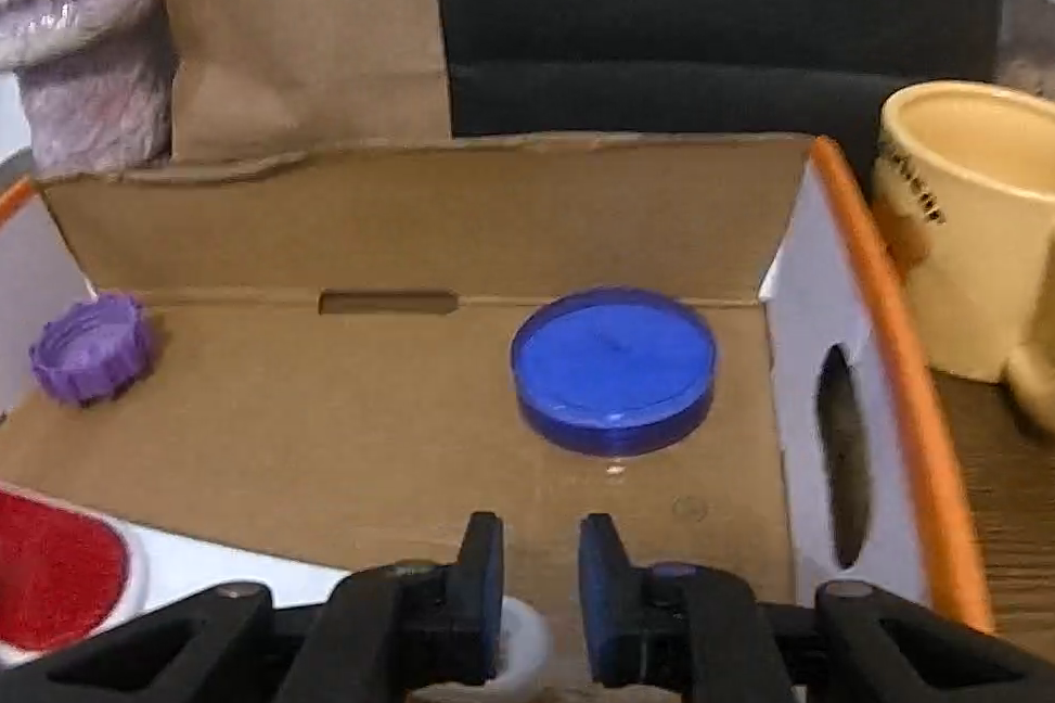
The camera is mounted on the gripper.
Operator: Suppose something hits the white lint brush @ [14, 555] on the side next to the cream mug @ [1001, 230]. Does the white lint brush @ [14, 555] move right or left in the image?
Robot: Left.
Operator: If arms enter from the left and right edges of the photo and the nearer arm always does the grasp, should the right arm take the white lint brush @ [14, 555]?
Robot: No.
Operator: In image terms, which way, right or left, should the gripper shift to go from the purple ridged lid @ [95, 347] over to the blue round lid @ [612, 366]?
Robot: Right.
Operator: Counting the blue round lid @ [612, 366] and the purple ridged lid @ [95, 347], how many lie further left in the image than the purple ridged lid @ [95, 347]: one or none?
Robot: None.
